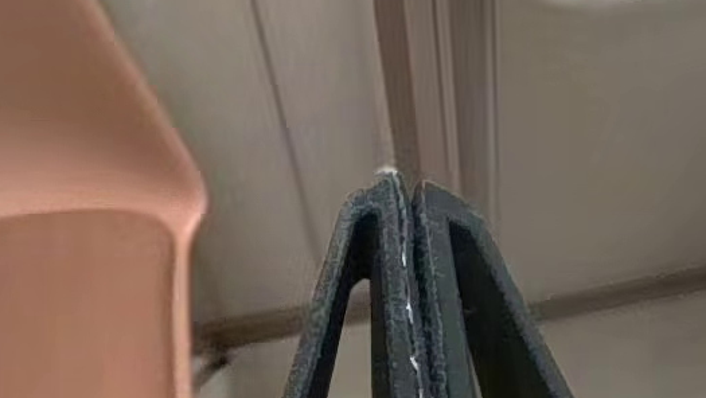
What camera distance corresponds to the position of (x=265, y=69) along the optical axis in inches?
36.07

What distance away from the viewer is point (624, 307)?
1101 mm

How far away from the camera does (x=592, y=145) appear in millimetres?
907

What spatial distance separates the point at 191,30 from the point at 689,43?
0.474 m

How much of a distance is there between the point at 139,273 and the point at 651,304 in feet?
2.418

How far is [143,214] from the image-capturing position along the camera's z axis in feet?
2.121

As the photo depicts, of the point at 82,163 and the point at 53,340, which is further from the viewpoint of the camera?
the point at 82,163

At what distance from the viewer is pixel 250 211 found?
108.0cm

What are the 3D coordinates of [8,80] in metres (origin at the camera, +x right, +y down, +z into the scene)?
(-0.253, -0.087, 0.636)

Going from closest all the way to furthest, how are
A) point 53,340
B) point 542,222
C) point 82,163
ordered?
1. point 53,340
2. point 82,163
3. point 542,222

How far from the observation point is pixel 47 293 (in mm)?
582

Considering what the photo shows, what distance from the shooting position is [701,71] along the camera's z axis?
85.1cm

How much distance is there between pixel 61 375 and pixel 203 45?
44.6 cm

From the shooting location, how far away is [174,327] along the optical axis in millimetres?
538

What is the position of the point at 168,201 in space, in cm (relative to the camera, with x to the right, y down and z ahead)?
(-14.2, 0.2, 66.4)

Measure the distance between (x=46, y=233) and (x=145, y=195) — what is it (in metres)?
0.079

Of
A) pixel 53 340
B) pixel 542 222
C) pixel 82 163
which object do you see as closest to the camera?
pixel 53 340

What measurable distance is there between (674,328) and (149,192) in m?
0.703

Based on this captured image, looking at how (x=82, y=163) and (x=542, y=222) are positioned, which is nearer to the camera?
(x=82, y=163)

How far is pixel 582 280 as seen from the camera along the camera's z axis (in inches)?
43.10

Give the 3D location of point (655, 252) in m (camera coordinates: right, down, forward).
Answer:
(0.368, 0.066, 1.071)

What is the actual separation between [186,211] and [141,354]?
158mm
